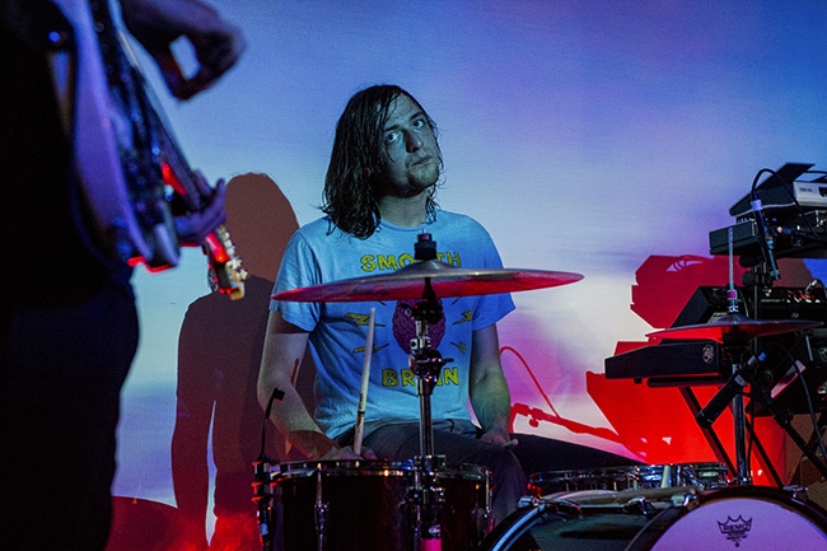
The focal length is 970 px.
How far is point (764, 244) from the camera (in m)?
2.93
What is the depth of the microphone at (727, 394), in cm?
293.8
